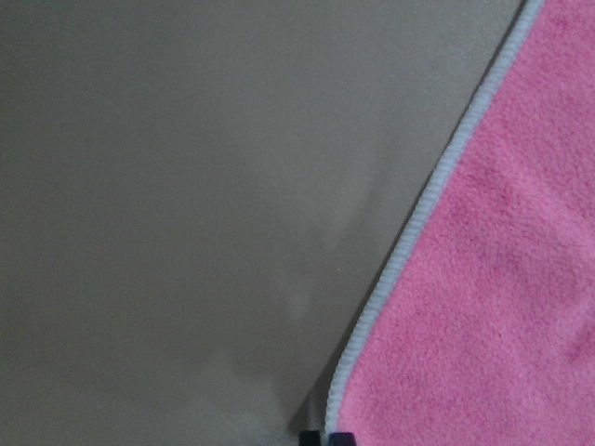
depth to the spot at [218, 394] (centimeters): 16
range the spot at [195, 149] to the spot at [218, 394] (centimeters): 9
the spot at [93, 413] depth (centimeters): 15
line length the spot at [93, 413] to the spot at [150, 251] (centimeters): 6
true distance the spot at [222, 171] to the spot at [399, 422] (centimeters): 12
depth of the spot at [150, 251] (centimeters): 15
